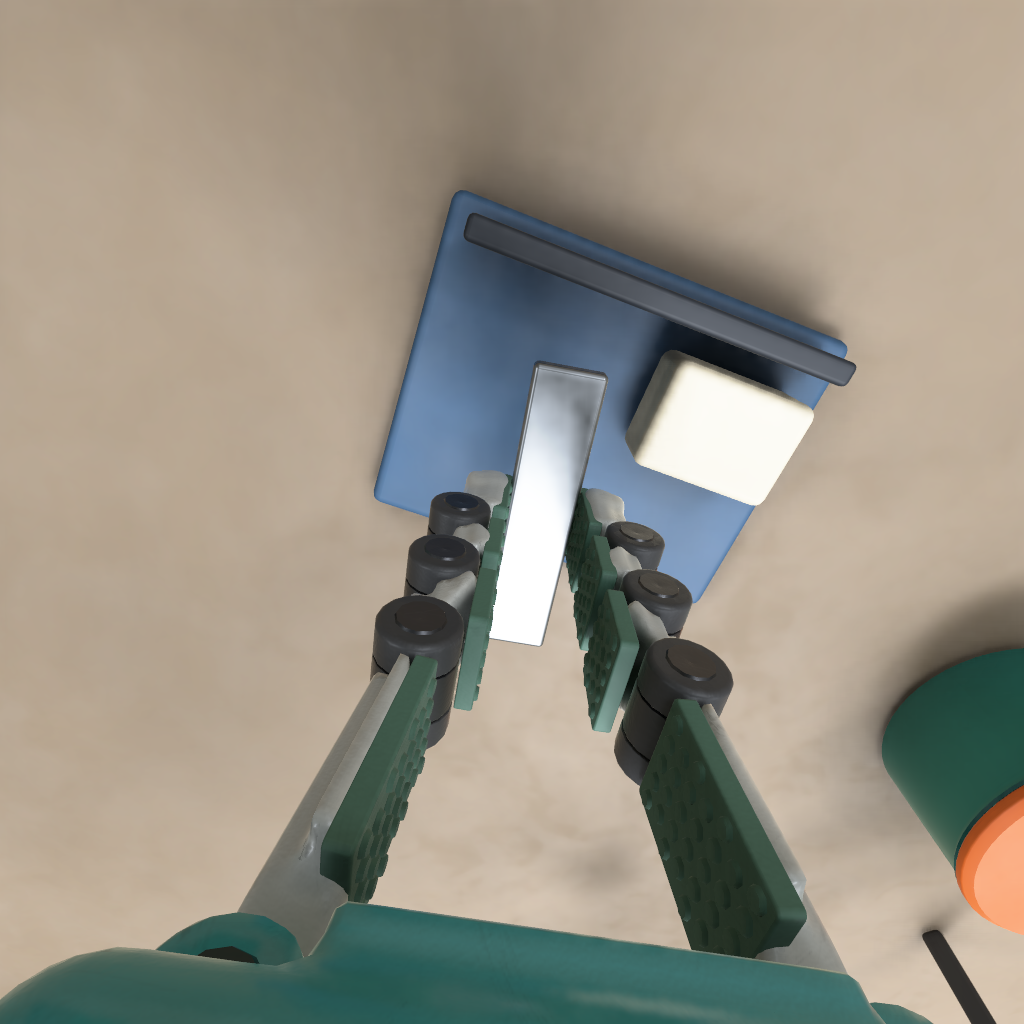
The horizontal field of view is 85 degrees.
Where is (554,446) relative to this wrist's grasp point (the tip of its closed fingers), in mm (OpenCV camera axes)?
(4, -27, 2)

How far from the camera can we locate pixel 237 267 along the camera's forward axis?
20.1 cm

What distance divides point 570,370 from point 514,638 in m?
0.087

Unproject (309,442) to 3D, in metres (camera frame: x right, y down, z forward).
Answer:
(-0.084, -0.029, 0.229)

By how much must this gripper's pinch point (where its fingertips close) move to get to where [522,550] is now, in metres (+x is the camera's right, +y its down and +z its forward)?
(-0.004, 0.003, 0.016)

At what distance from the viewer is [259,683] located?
28.4 cm

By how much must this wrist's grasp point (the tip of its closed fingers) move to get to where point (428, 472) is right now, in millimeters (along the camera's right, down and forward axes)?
(-41, -25, 72)

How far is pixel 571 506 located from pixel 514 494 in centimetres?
1.7

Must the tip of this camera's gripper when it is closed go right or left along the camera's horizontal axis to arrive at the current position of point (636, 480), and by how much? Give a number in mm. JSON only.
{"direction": "right", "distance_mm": 42}

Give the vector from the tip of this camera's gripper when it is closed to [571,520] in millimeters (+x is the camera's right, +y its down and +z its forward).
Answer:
(10, -6, 12)

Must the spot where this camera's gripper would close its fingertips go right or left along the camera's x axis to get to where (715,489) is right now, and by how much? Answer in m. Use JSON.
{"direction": "right", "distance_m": 0.063}

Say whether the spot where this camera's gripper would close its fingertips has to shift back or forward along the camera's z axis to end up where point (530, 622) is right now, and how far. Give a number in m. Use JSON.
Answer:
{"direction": "forward", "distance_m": 0.027}

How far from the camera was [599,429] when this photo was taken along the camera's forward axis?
212 mm

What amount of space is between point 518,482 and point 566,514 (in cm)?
1.7

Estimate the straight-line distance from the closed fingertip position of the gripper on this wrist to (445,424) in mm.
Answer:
83

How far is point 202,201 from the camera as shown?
0.632 ft

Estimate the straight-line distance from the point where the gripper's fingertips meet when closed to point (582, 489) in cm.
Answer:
2.3

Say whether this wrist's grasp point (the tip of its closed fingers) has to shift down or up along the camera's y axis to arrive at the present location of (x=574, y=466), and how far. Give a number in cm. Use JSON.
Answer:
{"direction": "up", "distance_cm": 2.1}

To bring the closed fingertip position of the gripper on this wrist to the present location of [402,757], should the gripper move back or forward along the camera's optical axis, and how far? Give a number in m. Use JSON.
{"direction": "back", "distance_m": 0.077}

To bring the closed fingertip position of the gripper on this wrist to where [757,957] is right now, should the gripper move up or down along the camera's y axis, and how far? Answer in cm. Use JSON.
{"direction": "down", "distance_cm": 4.1}
